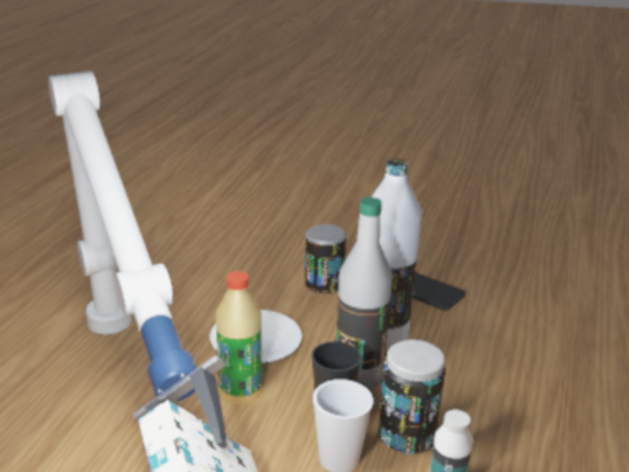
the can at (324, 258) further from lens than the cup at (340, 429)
Yep.
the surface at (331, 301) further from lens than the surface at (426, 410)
Yep.
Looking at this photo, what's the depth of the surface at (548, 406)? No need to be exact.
1155 millimetres.
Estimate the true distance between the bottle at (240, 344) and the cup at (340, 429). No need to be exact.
201 millimetres.
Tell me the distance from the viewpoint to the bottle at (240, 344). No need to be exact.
1080 millimetres.
